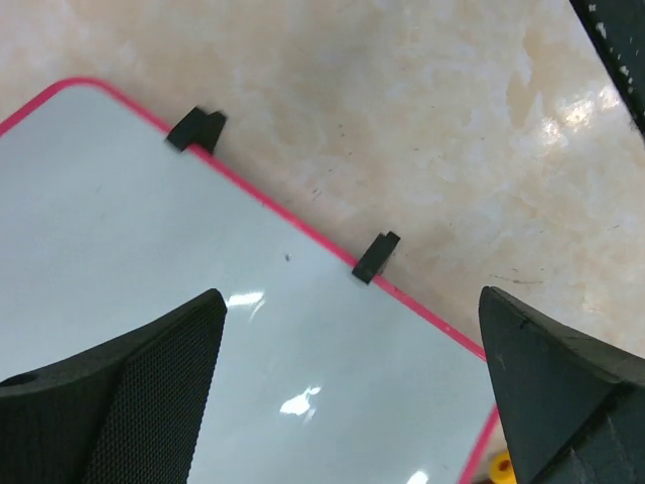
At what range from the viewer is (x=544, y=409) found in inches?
3.72

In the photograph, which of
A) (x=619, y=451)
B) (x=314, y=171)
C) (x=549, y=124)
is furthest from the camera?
(x=314, y=171)

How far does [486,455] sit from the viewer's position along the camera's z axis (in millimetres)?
312

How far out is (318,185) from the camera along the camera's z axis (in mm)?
296

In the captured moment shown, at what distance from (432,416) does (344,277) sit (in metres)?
0.099

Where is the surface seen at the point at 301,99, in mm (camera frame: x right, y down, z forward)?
(-13, -91, 280)

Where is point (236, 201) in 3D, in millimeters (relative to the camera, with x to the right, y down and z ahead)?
(-55, -26, 284)

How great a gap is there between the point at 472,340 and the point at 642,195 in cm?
13.5

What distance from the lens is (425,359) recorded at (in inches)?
10.40

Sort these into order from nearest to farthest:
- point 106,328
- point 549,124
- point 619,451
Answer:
1. point 619,451
2. point 549,124
3. point 106,328

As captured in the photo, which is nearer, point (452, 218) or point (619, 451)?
point (619, 451)

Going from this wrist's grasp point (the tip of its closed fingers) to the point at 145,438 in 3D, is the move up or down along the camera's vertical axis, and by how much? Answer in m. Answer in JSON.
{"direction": "down", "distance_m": 0.022}

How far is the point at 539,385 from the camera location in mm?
97

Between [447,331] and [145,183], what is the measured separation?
0.701ft

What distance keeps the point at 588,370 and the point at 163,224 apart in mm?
251

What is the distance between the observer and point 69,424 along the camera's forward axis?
0.229ft

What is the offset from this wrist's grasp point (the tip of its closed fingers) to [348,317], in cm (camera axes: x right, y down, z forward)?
(0.6, 2.7, 12.2)

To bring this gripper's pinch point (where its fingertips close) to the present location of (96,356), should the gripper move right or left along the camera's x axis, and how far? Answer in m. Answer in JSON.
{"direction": "left", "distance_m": 0.056}

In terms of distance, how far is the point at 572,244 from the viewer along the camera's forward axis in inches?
9.89

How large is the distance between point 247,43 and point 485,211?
0.603ft

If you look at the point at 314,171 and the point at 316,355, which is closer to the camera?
the point at 316,355

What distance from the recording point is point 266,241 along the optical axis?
0.279m

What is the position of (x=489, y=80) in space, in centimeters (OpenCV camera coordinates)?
(9.4, -9.1, 23.8)

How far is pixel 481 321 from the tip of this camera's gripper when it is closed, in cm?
4.4

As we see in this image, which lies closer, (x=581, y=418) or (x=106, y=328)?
(x=581, y=418)

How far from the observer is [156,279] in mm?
270

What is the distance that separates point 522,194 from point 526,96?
2.20 inches
